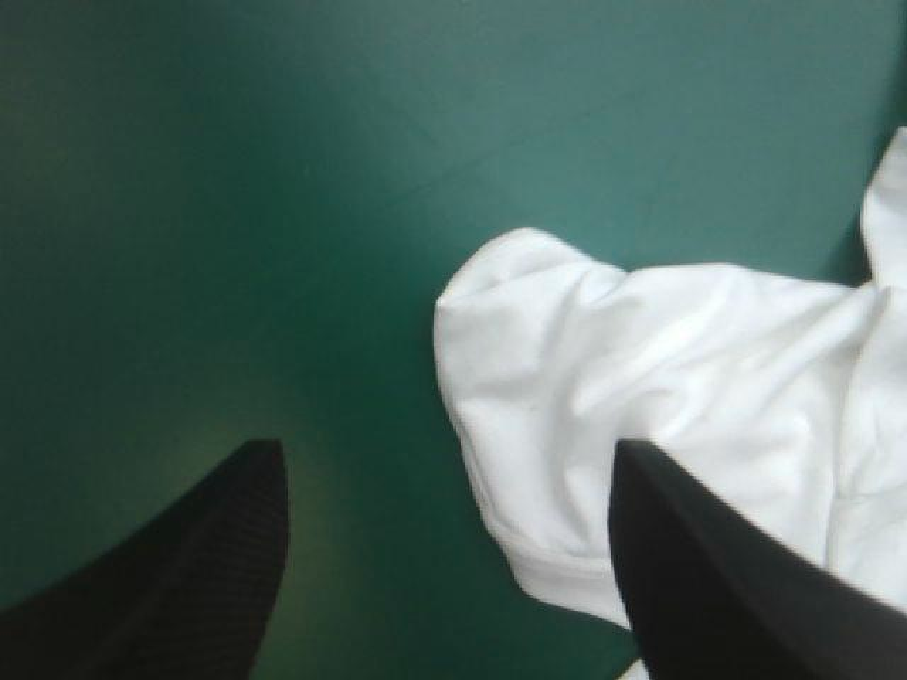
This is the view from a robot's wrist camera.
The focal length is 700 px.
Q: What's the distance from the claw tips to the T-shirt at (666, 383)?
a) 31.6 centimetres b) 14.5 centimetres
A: b
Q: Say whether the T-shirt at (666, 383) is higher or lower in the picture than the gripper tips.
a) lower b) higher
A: b
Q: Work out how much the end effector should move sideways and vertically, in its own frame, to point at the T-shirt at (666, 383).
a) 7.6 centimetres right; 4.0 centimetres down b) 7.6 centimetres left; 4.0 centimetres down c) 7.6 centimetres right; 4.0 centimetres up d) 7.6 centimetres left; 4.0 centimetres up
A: a
